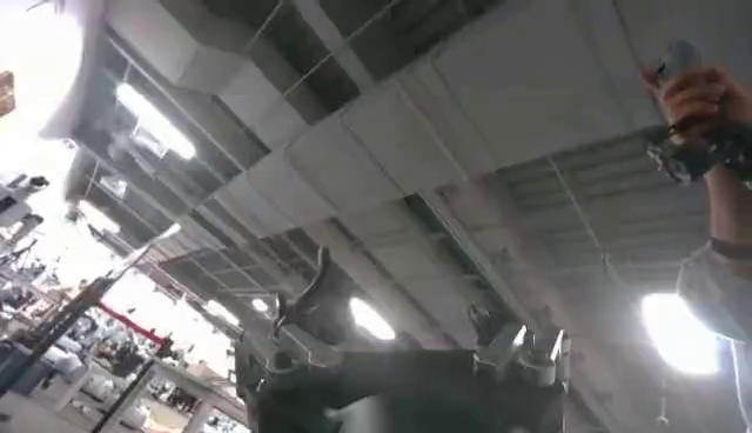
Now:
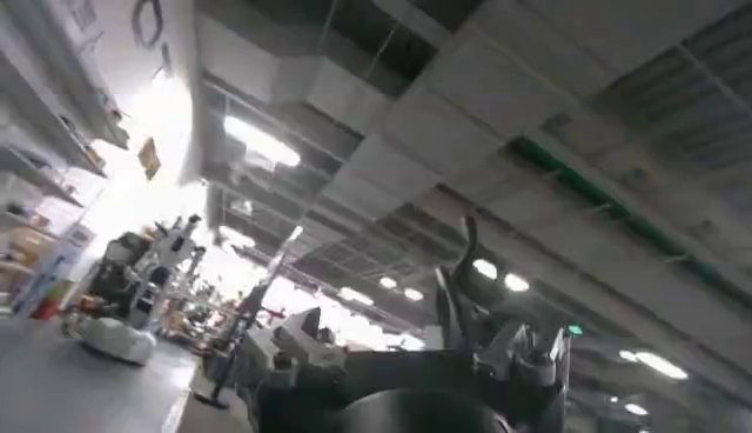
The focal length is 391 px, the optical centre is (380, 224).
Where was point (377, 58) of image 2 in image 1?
[302, 80]
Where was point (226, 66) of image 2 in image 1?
[138, 31]
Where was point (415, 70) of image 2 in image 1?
[336, 104]
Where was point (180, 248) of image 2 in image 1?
[5, 211]
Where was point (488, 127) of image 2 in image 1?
[388, 177]
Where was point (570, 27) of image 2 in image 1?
[474, 112]
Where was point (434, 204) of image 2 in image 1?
[323, 236]
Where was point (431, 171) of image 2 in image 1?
[328, 204]
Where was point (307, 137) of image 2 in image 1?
[210, 133]
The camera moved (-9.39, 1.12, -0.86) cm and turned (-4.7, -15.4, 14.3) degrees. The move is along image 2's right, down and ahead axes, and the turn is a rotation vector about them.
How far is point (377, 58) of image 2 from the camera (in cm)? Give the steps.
Same point in image 1: (302, 80)
Lens distortion: small
Without the rotation = (302, 80) rotated by (4.7, 15.4, -14.3) degrees = (369, 58)
Disparity in x = 369 - 377 = -8 px, too small to triangulate
Depth by eye ~ 480.8 cm
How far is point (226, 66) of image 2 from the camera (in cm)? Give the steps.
Same point in image 1: (138, 31)
Lens distortion: small
Without the rotation = (138, 31) rotated by (4.7, 15.4, -14.3) degrees = (221, 66)
Disparity in x = 221 - 226 = -5 px, too small to triangulate
Depth by eye ~ 515.7 cm
